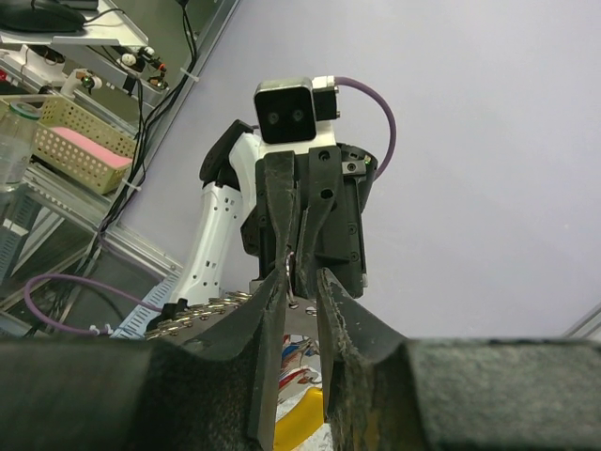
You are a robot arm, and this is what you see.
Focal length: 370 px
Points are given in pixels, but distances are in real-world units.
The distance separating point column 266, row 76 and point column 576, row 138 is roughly 24.1 in.
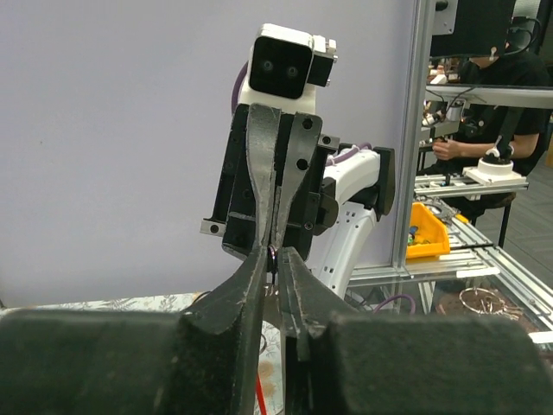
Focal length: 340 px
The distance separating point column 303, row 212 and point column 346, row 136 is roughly 21.5 in.
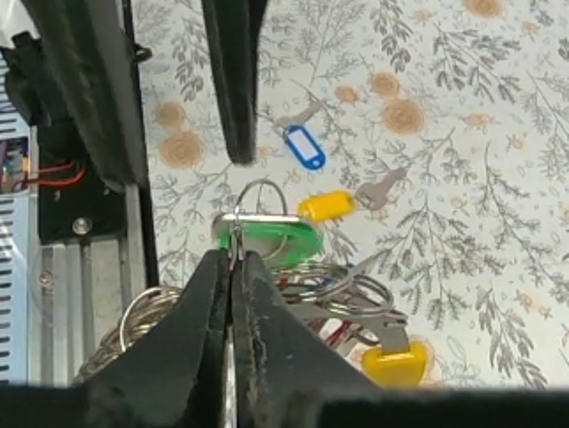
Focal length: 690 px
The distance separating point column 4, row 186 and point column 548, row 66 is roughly 20.3 in.
